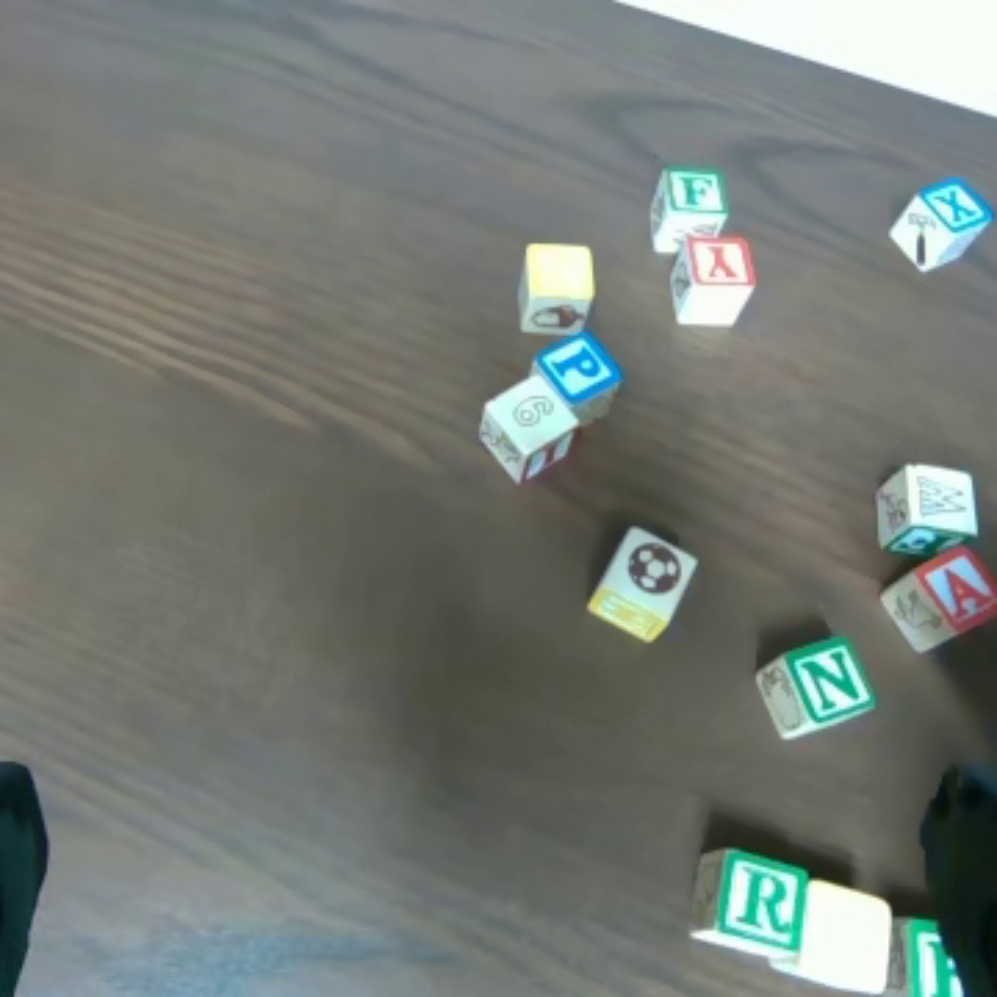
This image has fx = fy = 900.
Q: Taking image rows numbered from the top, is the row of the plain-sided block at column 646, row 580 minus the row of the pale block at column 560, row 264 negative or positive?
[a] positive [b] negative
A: a
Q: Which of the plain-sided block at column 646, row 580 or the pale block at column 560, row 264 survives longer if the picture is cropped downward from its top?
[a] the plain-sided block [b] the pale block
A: a
